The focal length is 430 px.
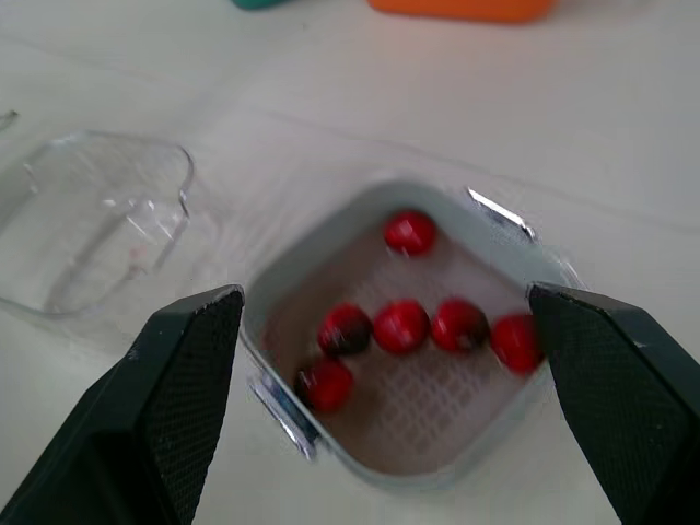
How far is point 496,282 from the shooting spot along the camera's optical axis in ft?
0.847

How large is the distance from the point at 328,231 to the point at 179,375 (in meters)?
0.200

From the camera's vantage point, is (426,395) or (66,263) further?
(66,263)

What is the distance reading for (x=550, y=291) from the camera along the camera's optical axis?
0.314 feet

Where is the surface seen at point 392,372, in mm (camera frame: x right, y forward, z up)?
(24, 250, -64)

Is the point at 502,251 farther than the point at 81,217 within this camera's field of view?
No

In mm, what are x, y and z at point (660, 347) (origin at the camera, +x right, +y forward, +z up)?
(49, 66, -13)

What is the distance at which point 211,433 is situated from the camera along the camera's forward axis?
7.9cm

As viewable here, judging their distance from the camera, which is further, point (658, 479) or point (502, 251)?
point (502, 251)

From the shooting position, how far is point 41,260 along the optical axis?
385 mm

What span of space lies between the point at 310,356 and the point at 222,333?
0.188 meters

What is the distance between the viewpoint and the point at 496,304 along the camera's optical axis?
0.255m

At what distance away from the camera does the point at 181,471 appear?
0.066 metres

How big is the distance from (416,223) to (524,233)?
0.065 metres

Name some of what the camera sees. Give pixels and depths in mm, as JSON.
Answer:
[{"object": "colander", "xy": [416, 406], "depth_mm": 238}]

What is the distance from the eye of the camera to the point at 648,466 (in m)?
0.063

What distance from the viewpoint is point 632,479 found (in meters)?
0.067

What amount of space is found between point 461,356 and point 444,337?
1.6cm
